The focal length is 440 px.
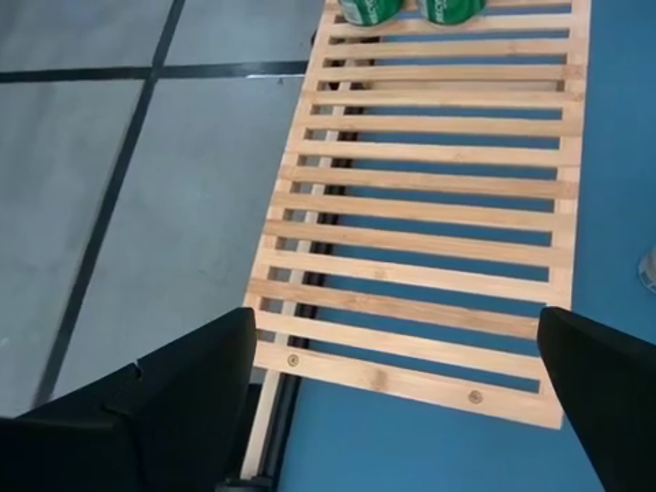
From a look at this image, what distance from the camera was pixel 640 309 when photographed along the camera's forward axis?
0.422 meters

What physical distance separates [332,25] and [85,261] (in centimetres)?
159.7

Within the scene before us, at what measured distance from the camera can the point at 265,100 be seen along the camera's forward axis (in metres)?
1.681

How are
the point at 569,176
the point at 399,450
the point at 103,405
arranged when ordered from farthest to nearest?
the point at 399,450 > the point at 569,176 > the point at 103,405

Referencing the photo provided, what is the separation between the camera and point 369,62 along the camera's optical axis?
1.494ft

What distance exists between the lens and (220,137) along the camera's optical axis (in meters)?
1.694

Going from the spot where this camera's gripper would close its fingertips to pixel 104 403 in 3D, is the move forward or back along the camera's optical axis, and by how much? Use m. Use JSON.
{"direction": "back", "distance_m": 0.046}

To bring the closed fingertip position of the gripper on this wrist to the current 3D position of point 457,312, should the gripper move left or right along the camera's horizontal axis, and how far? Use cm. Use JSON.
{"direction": "right", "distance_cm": 7.7}

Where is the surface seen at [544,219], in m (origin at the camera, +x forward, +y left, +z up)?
(0.321, -0.163, 0.020)

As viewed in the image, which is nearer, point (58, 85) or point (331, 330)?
point (331, 330)

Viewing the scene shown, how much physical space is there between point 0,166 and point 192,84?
98.3cm

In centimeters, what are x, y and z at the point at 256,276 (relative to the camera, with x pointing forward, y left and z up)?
(38.1, 6.0, -2.6)

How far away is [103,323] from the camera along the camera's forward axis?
63.67 inches

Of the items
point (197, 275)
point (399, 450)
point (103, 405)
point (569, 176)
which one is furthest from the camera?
point (197, 275)

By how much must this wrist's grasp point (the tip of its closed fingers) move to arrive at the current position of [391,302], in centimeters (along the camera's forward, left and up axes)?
(22.6, -3.1, -2.3)

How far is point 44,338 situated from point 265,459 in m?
1.589

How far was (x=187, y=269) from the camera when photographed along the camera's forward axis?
1560mm

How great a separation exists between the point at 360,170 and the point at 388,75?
0.099 m

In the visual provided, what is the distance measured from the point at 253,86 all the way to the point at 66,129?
2.970 ft

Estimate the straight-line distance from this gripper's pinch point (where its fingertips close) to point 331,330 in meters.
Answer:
0.240

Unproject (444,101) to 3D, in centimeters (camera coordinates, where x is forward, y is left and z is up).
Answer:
(38.1, -10.2, 12.6)

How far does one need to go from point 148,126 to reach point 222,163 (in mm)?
428

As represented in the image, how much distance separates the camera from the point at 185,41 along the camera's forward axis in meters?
1.936

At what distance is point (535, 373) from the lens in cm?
28.7

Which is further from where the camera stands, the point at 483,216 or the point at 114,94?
the point at 114,94

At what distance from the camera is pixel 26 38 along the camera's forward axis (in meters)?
2.310

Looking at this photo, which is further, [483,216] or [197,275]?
[197,275]
